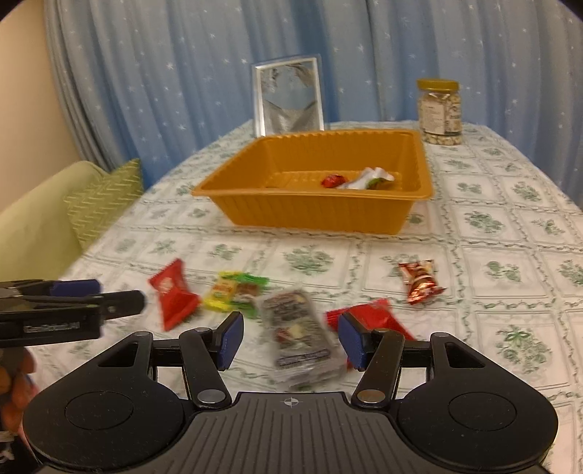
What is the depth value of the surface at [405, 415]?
4.8 centimetres.
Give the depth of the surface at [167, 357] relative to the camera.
8.1 centimetres.
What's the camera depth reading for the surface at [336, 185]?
37.1 centimetres.
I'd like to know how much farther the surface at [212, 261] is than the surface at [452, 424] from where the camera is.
26.2 centimetres.
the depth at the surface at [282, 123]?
56.6 centimetres.
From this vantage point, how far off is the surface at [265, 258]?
29.0 centimetres.
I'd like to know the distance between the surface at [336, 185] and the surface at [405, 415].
34.9 centimetres.
